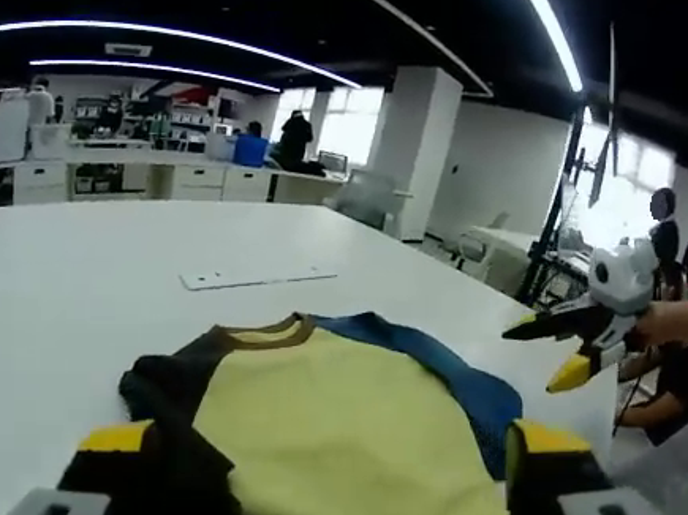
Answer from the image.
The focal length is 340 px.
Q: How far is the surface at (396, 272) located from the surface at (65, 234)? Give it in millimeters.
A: 738mm
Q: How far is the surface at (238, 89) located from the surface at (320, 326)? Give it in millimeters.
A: 7237mm
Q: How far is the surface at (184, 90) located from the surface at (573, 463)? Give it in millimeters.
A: 7364mm
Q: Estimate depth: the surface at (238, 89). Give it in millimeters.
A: 6234mm
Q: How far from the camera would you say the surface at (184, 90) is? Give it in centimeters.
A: 563.8cm
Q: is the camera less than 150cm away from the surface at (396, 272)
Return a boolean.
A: True
